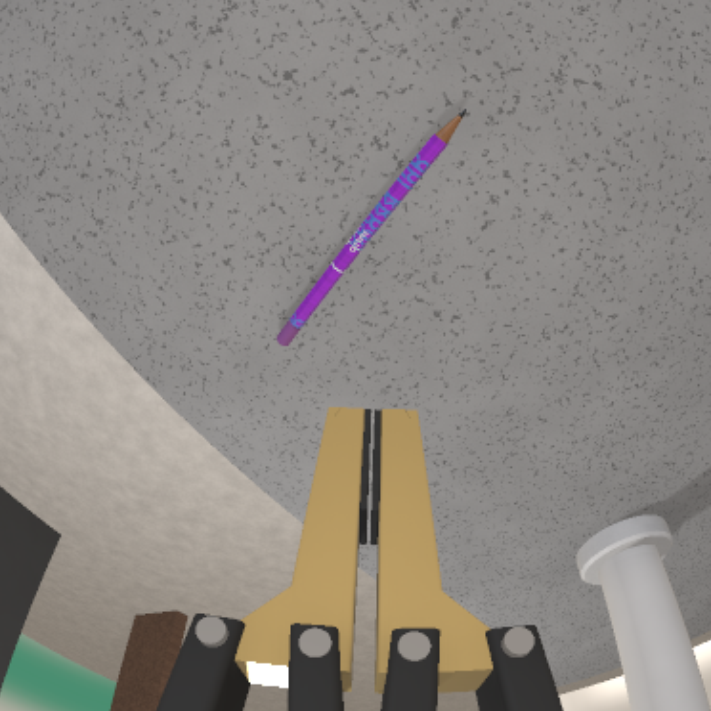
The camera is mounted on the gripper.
1. How far laterally do the gripper fingers have to travel to be aligned with the spot at pixel <119, 178>, in cm? Roughly is fine. Tell me briefly.
About 12 cm left, I think.
2. Q: how far are the fingertips from the pencil, in cm? Roughly is fine. Tell me briefly.
11 cm in a straight line.
3. What is the forward (approach-axis) distance from the jaw tips to the spot at pixel <119, 178>, in cm? Roughly is fine. Tell me briefly.
11 cm in the pointing direction.
4. Is the fingertip distance to the spot at pixel <260, 39> shorter than 40 cm? (Y/N)
Y
